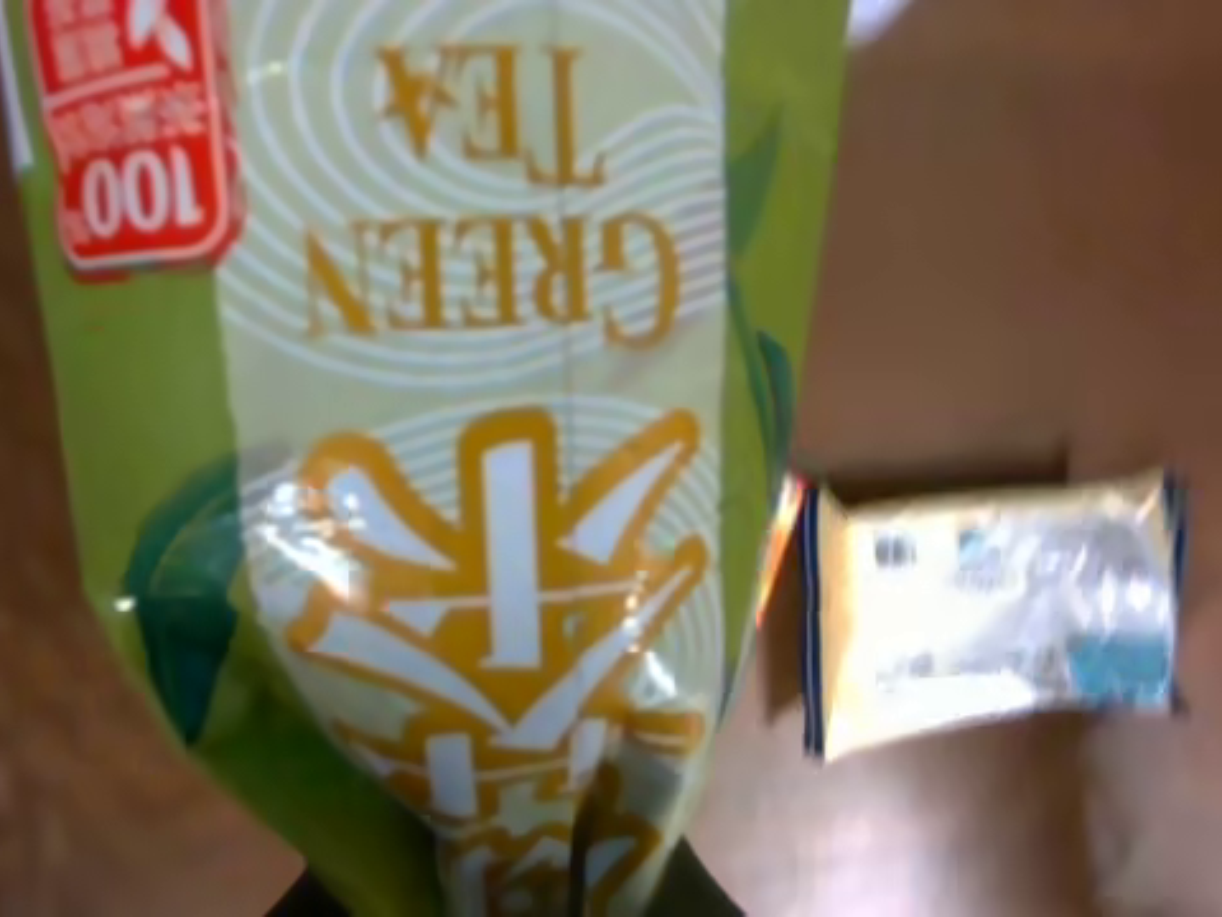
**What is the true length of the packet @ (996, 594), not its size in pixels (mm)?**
197 mm, roughly.

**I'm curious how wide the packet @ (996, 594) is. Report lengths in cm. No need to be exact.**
Roughly 11 cm.

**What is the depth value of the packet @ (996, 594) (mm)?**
Its depth is about 416 mm.

